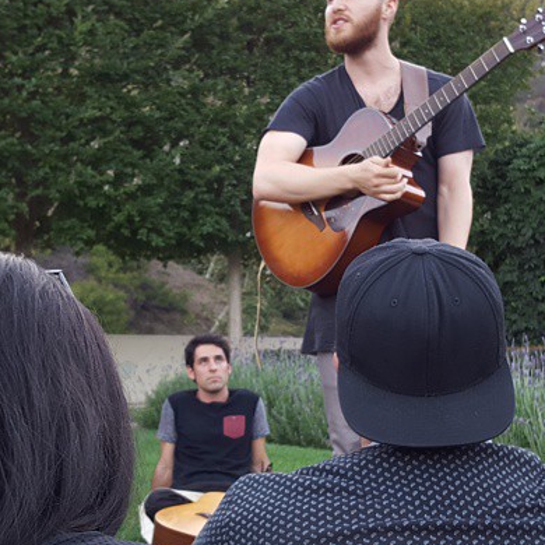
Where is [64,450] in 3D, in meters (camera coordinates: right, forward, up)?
(-0.23, 1.31, -0.20)

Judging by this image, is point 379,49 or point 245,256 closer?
point 379,49

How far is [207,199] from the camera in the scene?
54.3 feet

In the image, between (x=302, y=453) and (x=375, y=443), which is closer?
(x=375, y=443)

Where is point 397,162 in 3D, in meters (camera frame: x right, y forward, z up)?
(0.40, 3.70, 0.35)

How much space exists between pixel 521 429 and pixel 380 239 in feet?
15.3

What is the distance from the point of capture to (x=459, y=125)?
382 centimetres

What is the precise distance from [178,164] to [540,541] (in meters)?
14.8

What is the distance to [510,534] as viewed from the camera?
175 cm

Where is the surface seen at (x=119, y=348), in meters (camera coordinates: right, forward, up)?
(-2.46, 18.75, -1.22)

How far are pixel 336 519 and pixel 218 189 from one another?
600 inches

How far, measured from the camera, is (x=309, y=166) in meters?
3.79

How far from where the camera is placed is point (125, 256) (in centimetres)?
1750

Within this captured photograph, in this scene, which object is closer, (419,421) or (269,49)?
(419,421)

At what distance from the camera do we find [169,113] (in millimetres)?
16460

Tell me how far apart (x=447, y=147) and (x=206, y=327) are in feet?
86.9

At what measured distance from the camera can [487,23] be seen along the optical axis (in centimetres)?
1884

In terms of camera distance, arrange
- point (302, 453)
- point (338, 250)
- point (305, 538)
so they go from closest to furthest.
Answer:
point (305, 538) → point (338, 250) → point (302, 453)

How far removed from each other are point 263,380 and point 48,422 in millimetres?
10853

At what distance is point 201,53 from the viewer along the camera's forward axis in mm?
16951

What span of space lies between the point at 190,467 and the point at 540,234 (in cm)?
1039

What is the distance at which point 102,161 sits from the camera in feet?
52.7

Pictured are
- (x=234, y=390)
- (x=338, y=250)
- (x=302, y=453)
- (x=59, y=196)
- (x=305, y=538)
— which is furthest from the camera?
(x=59, y=196)
